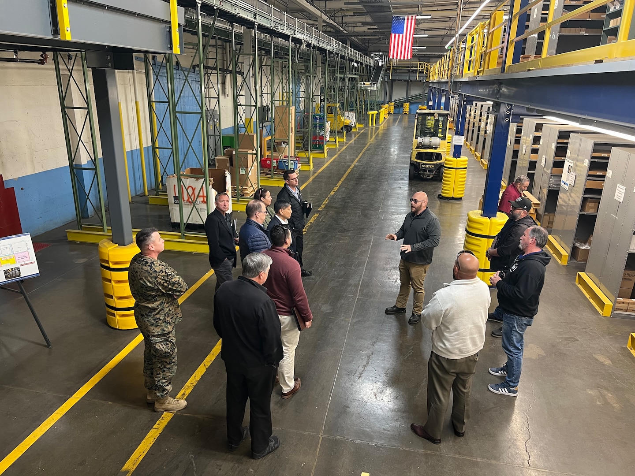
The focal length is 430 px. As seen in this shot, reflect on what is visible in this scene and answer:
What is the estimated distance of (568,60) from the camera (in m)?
4.10

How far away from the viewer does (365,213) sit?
13602 millimetres

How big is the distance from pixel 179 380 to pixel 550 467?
4.41 metres

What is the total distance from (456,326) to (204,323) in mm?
4328

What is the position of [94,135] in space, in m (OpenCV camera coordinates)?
(-5.09, -2.33, 9.71)

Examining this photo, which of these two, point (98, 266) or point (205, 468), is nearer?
point (205, 468)

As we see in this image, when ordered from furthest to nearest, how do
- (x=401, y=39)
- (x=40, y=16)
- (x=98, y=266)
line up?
(x=401, y=39) → (x=98, y=266) → (x=40, y=16)

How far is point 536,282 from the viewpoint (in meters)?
4.80

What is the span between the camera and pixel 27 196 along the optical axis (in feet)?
34.5

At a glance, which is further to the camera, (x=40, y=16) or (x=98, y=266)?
(x=98, y=266)

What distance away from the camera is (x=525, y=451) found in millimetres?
4578

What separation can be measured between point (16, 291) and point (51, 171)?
191 inches

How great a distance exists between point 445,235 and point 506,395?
6.58 m

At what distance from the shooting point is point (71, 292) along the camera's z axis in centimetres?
796

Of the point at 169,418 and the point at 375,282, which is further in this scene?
the point at 375,282

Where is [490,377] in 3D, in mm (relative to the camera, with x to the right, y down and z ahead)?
(2343, 1883, 5758)

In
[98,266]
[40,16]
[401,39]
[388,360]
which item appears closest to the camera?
[40,16]

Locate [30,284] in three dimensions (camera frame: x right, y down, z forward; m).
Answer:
(-5.59, 0.92, 8.29)

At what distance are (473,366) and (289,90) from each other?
43.8 feet

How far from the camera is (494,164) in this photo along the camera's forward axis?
816 centimetres

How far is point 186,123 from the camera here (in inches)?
721

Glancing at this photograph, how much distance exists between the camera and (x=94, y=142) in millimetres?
9664

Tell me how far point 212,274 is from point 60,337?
3.02 m
